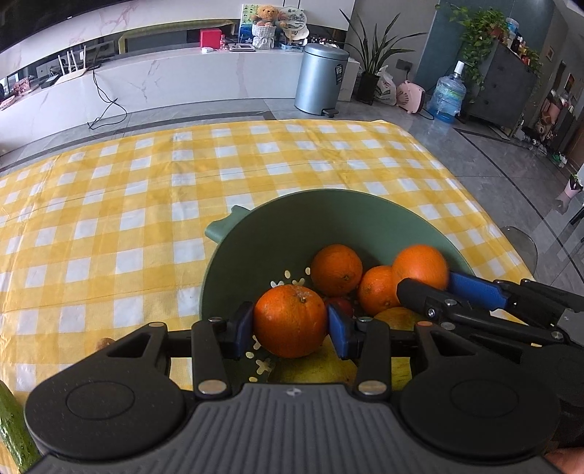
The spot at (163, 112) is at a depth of 49.9 inches.
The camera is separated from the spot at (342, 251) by 8.9 inches.
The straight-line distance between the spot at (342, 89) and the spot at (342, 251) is 68.9 inches.
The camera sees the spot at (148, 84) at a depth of 45.9 inches.
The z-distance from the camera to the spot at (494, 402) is 1.7 inches.
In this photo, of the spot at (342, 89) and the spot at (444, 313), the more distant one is the spot at (342, 89).
